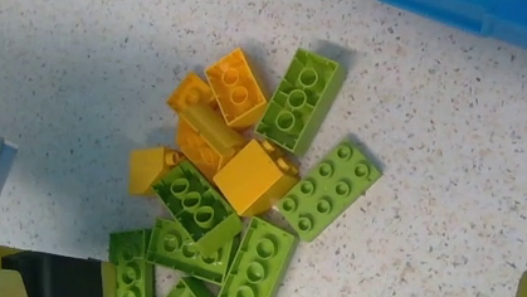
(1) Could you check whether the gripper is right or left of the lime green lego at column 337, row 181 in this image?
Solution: left
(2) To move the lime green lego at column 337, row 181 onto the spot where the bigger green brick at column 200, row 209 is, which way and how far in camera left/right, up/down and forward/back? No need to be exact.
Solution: left by 9 centimeters, down by 2 centimeters, forward by 1 centimeter
